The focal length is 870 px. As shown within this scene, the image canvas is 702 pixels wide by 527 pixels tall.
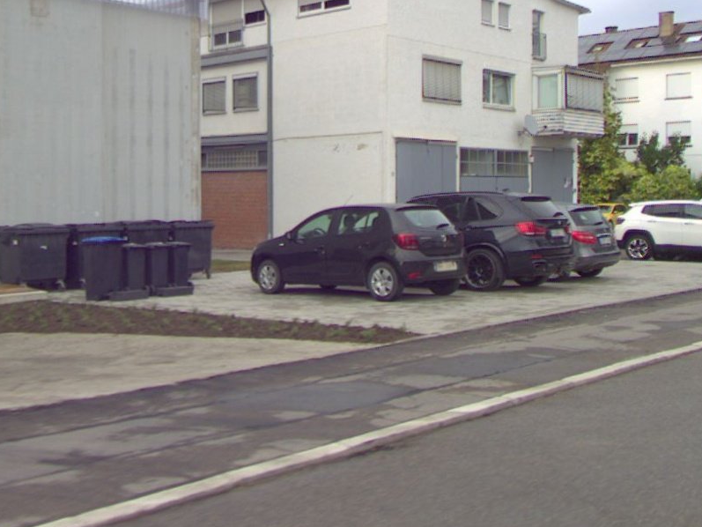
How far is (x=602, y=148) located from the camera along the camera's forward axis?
53920 millimetres

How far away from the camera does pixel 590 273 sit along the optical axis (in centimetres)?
1892

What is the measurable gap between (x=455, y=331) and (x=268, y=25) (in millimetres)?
23467

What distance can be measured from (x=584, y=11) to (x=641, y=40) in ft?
70.8

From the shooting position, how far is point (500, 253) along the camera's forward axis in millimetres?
15616

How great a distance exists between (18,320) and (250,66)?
854 inches

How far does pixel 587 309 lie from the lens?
1253 centimetres

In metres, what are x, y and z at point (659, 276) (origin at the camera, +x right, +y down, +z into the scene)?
(5.76, 0.19, 18.28)

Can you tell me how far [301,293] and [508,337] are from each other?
5847mm

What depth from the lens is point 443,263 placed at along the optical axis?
557 inches

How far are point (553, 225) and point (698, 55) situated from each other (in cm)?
4453

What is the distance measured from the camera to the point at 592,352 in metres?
9.31

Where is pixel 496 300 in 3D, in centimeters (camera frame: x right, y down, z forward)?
(205, 50, 1353)

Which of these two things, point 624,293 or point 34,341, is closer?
point 34,341

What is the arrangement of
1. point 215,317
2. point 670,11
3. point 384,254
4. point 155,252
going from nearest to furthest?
1. point 215,317
2. point 384,254
3. point 155,252
4. point 670,11

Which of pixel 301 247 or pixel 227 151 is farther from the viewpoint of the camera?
pixel 227 151

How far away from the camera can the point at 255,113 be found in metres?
32.5

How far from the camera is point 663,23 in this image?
5950cm

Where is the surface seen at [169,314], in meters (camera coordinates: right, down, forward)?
(-2.51, 0.69, 11.98)

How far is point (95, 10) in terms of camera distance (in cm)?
1793

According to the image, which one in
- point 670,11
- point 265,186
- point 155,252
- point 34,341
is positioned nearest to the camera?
point 34,341

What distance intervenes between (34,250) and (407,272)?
23.5 ft
